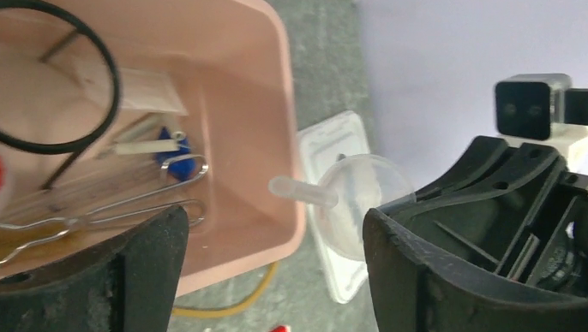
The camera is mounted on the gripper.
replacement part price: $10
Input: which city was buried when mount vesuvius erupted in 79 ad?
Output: pompeii was buried, along with nearby towns like herculaneum.
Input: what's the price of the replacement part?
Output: $10
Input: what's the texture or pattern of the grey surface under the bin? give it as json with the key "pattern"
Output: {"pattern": "speckled"}
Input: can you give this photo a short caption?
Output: gripper holding a clear funnel beside a bin
Input: Is it the spot at pixel <239, 6> or the funnel seen at <357, 192> that's closer to the camera?
Output: The funnel seen at <357, 192>.
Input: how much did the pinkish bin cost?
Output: can't tell from the photo
